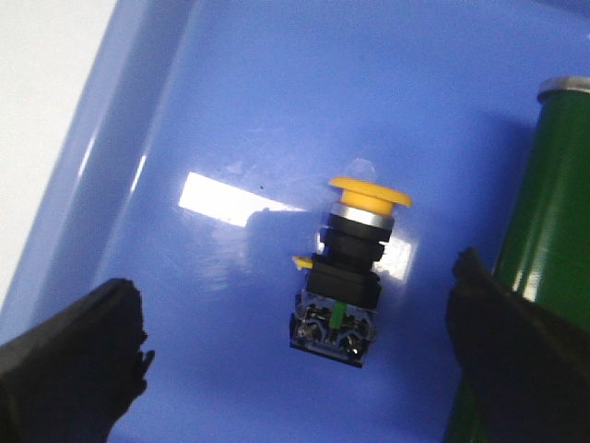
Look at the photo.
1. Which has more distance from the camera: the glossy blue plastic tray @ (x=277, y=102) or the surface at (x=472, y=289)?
glossy blue plastic tray @ (x=277, y=102)
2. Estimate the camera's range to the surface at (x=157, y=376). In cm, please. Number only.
22.0
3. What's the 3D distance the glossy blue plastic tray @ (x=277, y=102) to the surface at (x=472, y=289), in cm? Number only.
15.6
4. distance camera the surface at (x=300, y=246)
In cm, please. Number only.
22.6
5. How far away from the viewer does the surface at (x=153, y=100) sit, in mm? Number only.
223
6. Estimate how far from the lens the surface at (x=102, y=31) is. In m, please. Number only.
0.228
